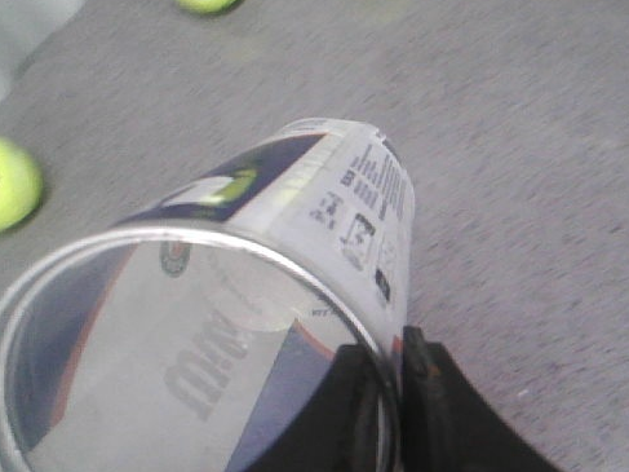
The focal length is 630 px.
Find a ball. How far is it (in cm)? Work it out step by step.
Location: (8, 185)
Endpoints: (7, 141), (7, 228)
Size in pixels = 228 - 141 = 87 px
True size ≈ 6.1 cm
Depth = focal length · true size / size in pixels = 630 · 6.1 / 87 = 44.2 cm
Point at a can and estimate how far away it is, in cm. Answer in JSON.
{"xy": [151, 354], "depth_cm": 16.9}
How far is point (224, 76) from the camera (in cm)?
51.5
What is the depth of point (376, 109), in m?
0.480
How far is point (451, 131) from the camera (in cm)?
46.1
